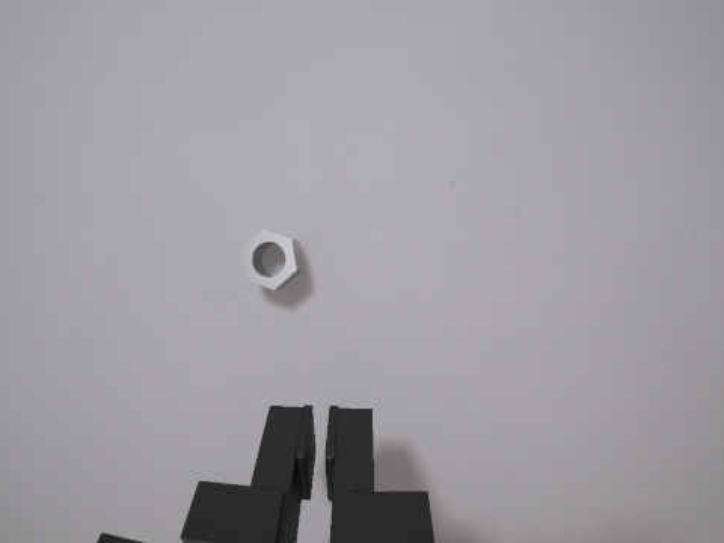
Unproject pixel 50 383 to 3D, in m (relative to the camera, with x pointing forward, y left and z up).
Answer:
(0.151, 0.133, -0.048)

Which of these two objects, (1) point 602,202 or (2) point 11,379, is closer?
(1) point 602,202

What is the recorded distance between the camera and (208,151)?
0.140m

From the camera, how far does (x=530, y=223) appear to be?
0.127 m

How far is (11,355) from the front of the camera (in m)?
0.155

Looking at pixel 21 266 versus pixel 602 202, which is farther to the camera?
pixel 21 266

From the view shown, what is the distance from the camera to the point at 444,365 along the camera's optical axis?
0.427 ft

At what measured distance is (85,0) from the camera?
0.150 metres

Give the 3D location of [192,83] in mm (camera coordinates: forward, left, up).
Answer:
(141, 62, 68)

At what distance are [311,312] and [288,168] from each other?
4.6 cm

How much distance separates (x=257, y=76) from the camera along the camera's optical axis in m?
0.138

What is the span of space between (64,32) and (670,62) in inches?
10.05

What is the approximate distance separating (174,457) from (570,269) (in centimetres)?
15.2

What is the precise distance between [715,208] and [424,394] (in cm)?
12.0

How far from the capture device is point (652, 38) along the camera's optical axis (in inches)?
4.70

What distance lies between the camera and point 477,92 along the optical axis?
128 mm

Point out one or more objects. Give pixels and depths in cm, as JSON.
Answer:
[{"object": "nut", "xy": [257, 260], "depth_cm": 13.3}]
